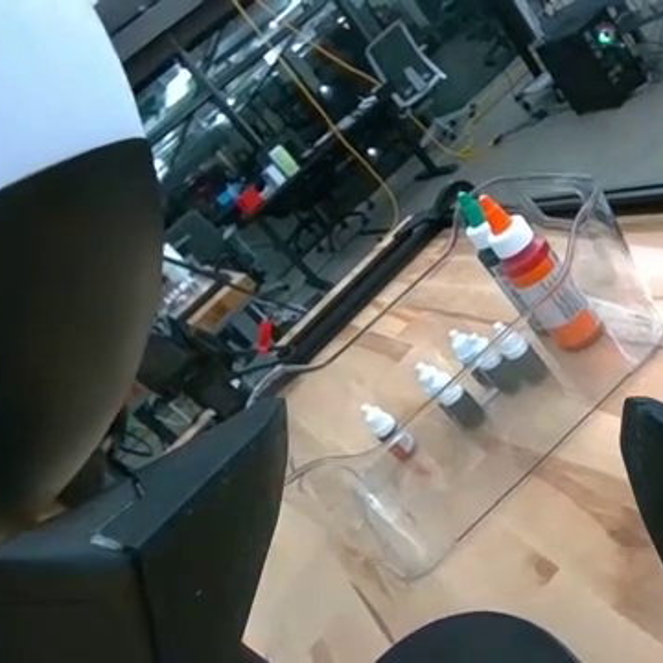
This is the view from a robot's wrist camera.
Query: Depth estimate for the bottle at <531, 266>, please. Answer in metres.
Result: 0.381
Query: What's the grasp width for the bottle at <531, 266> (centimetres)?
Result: 3.1
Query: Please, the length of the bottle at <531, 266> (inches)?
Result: 4.6
